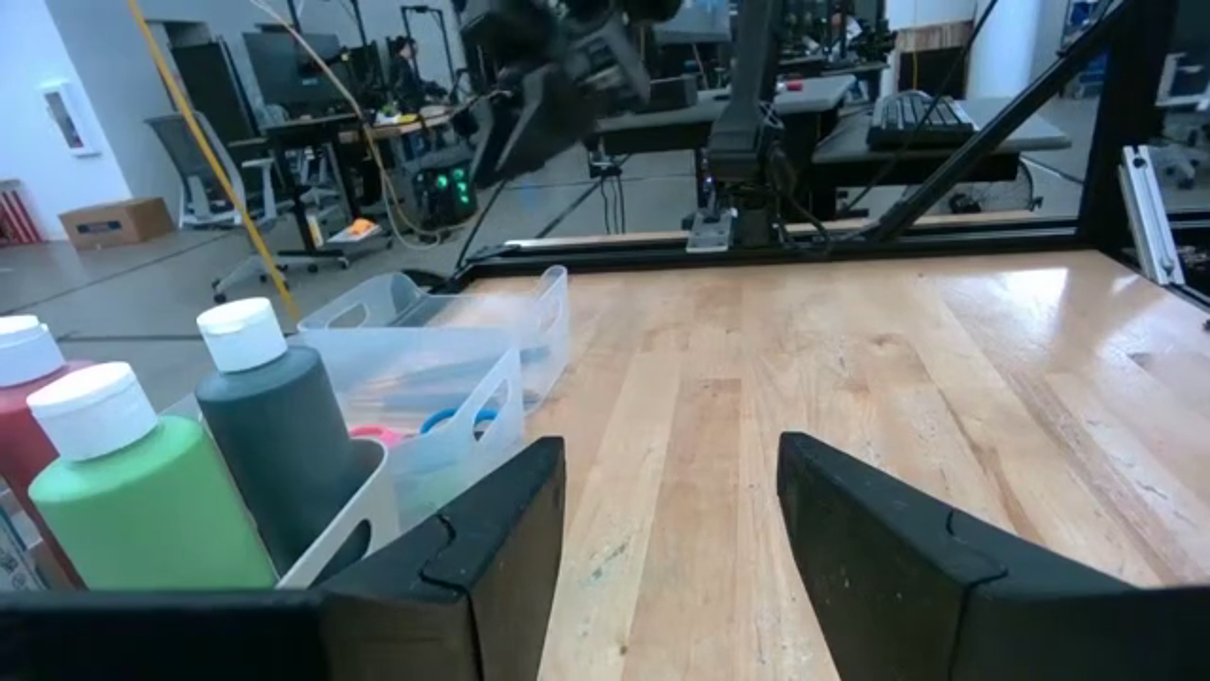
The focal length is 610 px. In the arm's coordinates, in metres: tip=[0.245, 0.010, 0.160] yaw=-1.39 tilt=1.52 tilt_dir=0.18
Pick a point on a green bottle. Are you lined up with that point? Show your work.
Green bottle: at (137, 498)
Going straight down, the gripper lands: below the image
Gap right in the image ~ -0.165 m
Gap up in the image ~ 0.065 m
Image right, in the arm's axes = (cos(yaw), sin(yaw)) = (cos(-1.39), sin(-1.39)) = (0.180, -0.984)
Image up, in the arm's axes = (-sin(yaw), cos(yaw)) = (0.984, 0.180)
Move = gap right * image right + gap up * image up = -0.165 * (0.180, -0.984) + 0.065 * (0.984, 0.180) = (0.034, 0.174) m
Target = tip + move = (0.245, 0.010) + (0.034, 0.174) = (0.279, 0.184) m
Length of the move = sqrt(0.034**2 + 0.174**2) = 0.177 m
Lined up (within 0.02 m)? 0.177 >= 0.02, so no
